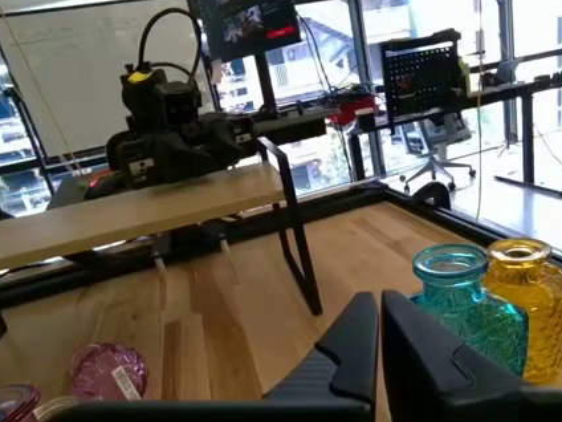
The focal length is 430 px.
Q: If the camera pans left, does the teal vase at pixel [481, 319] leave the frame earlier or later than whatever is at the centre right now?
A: earlier
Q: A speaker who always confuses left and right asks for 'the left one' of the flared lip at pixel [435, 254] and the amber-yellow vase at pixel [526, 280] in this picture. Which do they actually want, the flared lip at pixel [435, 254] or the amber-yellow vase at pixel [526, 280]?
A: the amber-yellow vase
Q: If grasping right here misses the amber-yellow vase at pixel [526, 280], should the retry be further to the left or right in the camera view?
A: right
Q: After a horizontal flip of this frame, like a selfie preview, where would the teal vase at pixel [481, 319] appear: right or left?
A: left
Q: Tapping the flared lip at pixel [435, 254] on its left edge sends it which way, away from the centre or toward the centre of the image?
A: away from the centre
